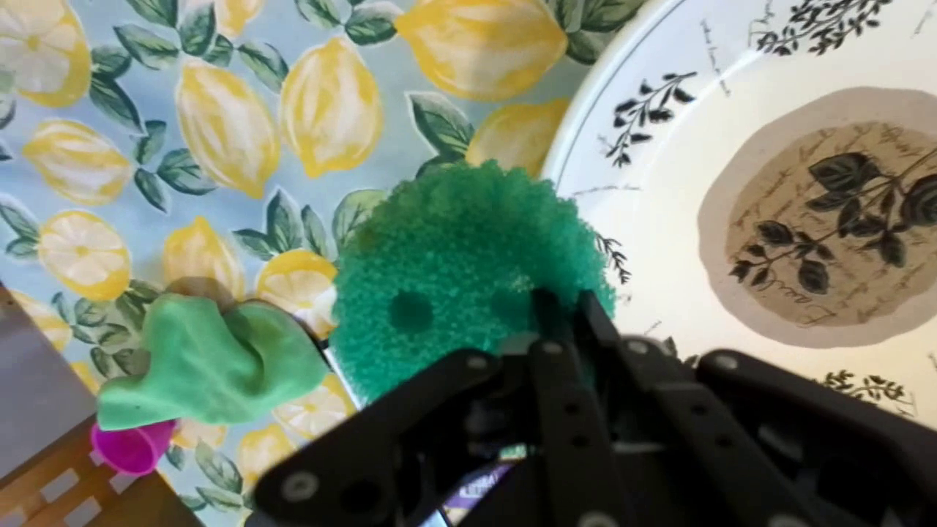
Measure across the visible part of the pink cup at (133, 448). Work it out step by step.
Actual size: about 6.5 cm
Opposite edges: (93, 450), (166, 448)
Size in pixels = sqrt((166 - 93)^2 + (450 - 448)^2) = 73 px
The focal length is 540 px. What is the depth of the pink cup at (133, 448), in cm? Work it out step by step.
Depth = focal length * actual size / size in pixels = 540 * 6.5 / 73 = 48.1 cm
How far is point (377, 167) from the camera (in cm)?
34.9
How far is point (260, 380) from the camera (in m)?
0.40
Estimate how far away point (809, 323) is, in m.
0.32
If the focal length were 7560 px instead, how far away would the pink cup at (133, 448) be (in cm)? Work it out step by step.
Depth = focal length * actual size / size in pixels = 7560 * 6.5 / 73 = 673.2 cm
